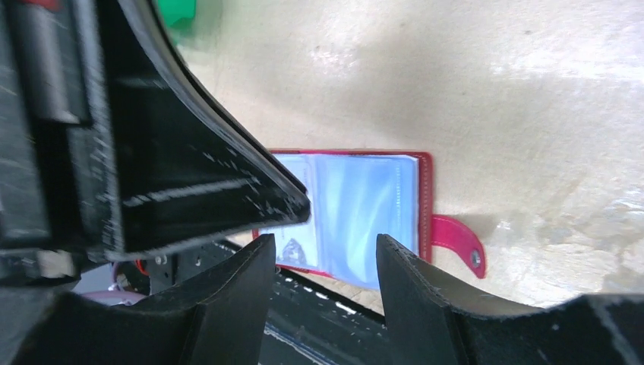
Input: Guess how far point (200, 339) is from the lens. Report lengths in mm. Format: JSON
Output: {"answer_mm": 61}
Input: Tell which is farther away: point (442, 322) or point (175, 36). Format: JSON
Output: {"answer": "point (175, 36)"}
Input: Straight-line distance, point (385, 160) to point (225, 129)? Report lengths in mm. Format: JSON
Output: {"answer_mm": 122}
